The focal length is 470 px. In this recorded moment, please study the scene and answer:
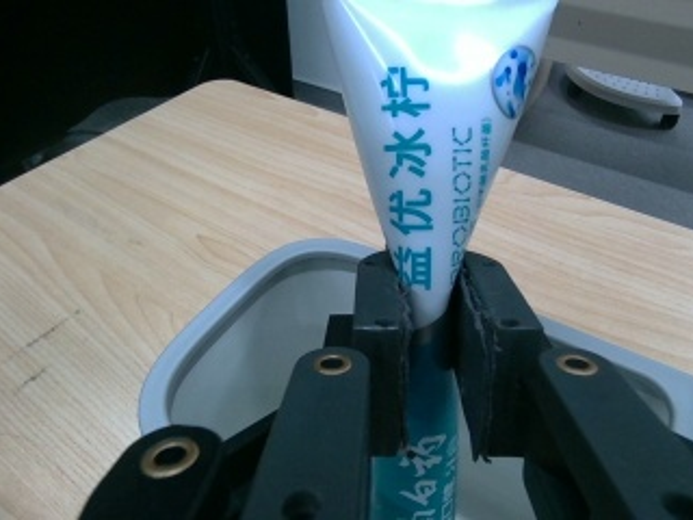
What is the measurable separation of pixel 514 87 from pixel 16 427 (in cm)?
25.8

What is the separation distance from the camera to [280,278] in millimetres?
142

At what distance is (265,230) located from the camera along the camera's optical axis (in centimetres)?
31.5

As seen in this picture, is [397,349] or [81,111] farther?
[81,111]

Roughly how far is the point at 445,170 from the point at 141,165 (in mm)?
344

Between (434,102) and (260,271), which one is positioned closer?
(434,102)

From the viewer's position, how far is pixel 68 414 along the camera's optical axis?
0.761 feet

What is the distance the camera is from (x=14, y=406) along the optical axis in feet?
0.777

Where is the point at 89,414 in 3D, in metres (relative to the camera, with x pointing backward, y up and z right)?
(-0.232, -0.073, -0.120)

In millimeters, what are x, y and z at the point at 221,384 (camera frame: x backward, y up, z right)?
(-135, -35, -35)

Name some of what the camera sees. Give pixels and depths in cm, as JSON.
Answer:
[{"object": "white tube", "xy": [436, 131], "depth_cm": 7.9}, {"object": "pale grey holder", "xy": [219, 326], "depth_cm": 12.9}]

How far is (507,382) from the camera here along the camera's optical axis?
0.075m

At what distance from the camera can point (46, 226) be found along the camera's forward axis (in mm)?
326

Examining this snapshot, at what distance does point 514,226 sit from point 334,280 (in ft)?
0.674

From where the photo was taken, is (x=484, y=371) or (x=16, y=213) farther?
(x=16, y=213)

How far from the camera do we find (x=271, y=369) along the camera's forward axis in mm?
152

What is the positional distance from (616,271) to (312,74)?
4.622 ft

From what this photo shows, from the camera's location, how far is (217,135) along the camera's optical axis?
15.80 inches
